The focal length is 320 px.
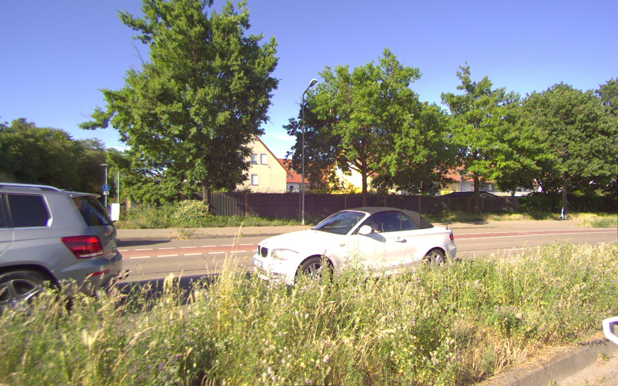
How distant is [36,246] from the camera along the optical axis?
11.9 feet

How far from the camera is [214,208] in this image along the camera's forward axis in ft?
67.5

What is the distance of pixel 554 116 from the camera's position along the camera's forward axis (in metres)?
30.8

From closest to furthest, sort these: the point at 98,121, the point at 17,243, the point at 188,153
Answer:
the point at 17,243 < the point at 188,153 < the point at 98,121

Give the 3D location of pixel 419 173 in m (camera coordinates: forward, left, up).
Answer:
(26.09, -8.91, 1.72)

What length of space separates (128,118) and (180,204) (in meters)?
5.34

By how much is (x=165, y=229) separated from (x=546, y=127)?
34141mm

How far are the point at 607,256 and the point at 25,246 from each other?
901 centimetres

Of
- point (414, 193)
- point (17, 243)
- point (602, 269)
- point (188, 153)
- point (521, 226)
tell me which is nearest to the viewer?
point (17, 243)

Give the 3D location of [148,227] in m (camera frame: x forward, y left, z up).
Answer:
(16.25, 8.36, -1.61)

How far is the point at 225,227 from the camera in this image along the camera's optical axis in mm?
17062

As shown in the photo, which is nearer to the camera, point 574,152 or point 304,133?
point 304,133

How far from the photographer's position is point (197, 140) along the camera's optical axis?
1611 centimetres

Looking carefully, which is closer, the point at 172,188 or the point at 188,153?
the point at 188,153

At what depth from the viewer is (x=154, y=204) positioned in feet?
65.6

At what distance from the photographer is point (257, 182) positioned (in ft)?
140

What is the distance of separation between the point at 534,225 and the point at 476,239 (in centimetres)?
1226

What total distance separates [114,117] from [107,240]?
13436 mm

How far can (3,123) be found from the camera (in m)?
33.5

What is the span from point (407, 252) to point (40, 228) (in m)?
5.62

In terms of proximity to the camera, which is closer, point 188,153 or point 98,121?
point 188,153

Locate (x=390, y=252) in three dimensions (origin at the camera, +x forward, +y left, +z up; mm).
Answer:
(5836, -1455, -1008)

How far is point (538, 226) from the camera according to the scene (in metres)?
21.3
